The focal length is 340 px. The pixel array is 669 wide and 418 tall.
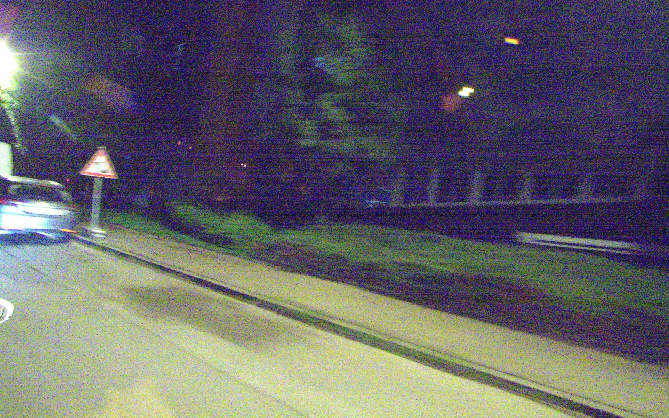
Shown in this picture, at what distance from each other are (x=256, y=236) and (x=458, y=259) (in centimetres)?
588

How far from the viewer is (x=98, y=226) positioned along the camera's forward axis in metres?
12.3

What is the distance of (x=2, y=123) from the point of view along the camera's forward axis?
2081 centimetres

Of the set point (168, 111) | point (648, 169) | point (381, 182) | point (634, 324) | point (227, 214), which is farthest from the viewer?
point (381, 182)

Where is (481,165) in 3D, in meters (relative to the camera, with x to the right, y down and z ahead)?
(8.07, -2.80, 19.11)

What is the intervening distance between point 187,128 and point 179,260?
13284 millimetres

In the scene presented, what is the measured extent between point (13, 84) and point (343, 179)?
19.8m

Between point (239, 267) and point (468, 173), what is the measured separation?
57.1ft

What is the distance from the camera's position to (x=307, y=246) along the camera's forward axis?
33.0 feet

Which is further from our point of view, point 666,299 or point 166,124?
point 166,124

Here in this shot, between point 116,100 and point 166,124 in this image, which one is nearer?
point 116,100

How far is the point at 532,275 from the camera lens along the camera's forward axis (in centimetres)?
732

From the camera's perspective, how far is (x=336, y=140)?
1039 centimetres

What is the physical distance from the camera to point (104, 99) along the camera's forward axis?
1530 centimetres

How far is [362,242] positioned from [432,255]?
2189 mm

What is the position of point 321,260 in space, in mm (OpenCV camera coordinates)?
(-412, 1120, 9411)

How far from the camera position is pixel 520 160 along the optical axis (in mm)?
17982

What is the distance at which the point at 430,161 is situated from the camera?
2089 cm

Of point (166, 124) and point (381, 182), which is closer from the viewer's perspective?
point (166, 124)

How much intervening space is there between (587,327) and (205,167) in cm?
1535

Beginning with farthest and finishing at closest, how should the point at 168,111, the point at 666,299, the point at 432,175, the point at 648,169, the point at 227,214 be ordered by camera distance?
the point at 432,175 → the point at 168,111 → the point at 648,169 → the point at 227,214 → the point at 666,299

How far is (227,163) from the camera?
15779mm

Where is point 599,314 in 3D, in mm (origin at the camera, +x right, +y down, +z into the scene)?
(4905, 1718, 6397)
